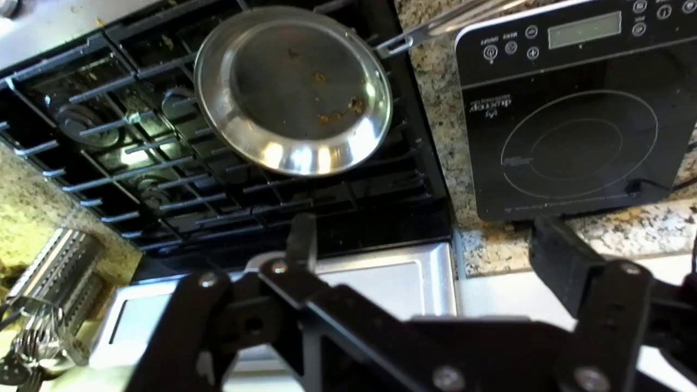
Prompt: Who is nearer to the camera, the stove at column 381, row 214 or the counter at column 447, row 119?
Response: the counter

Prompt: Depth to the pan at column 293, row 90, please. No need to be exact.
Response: roughly 0.59 m

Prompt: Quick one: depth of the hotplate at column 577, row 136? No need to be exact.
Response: roughly 0.57 m

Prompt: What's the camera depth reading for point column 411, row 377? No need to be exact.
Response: roughly 0.07 m

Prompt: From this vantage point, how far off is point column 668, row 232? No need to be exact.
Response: roughly 0.69 m

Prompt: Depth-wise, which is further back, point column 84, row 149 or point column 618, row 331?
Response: point column 84, row 149

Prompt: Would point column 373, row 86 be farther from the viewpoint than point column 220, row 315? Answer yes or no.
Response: yes

